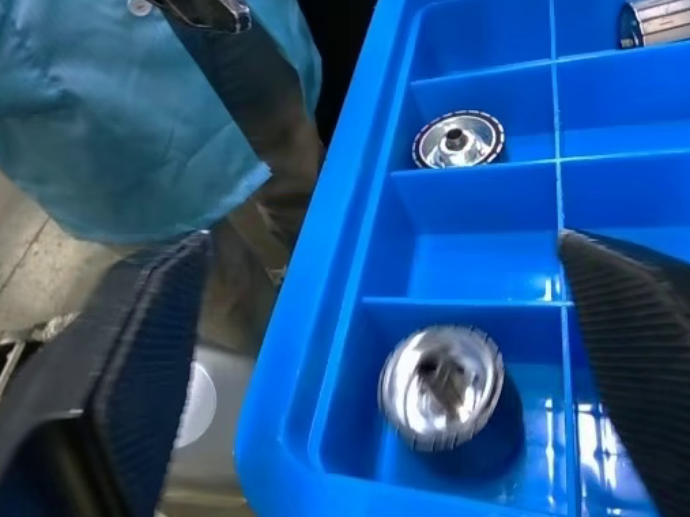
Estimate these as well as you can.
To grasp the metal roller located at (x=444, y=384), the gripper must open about 0.035 m.
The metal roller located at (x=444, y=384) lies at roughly 0.142 m from the camera.
